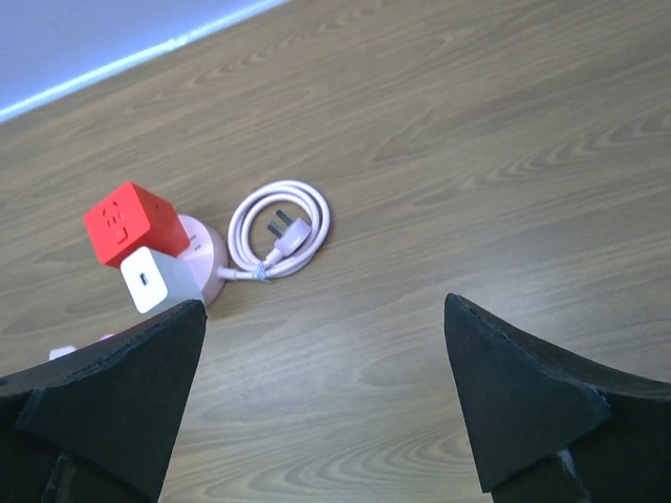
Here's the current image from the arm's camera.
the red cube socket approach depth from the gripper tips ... 0.18m
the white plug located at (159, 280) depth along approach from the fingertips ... 0.12m
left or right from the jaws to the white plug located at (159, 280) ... Left
